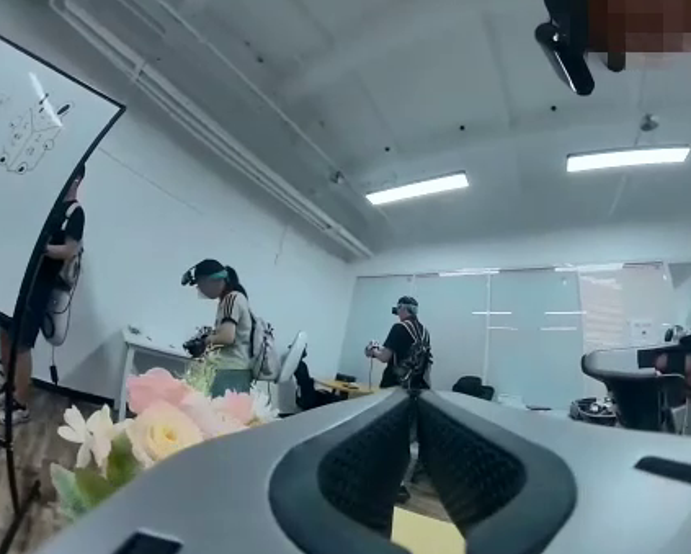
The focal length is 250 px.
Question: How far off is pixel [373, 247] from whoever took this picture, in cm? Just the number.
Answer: 442.4

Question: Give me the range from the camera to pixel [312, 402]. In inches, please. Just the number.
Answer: 130.1

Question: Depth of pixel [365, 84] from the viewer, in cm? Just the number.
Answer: 246.4

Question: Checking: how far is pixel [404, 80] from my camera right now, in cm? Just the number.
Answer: 227.7

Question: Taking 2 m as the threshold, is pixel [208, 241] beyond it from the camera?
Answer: yes

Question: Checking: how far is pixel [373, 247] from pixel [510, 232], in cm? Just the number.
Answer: 235.2

